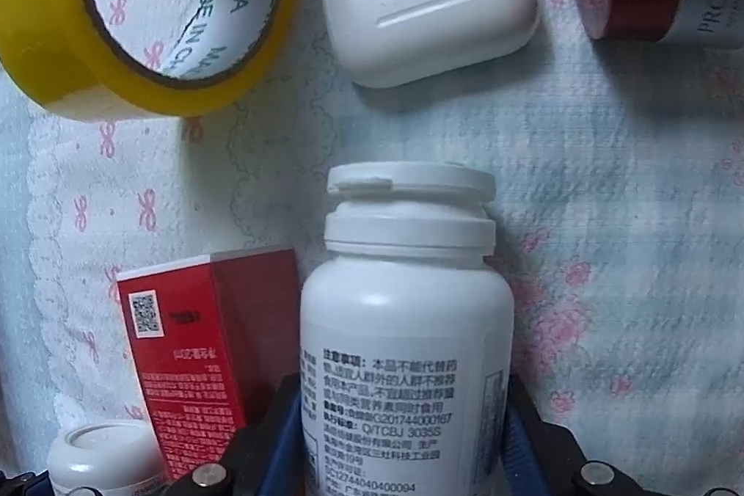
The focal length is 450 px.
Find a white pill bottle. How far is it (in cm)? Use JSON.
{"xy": [403, 320], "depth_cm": 7.7}
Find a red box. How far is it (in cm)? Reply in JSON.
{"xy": [212, 326], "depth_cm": 10.0}
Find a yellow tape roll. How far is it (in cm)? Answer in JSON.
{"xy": [57, 25], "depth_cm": 5.9}
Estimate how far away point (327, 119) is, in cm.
12.4
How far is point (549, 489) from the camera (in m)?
0.068
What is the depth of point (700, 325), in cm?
10.1
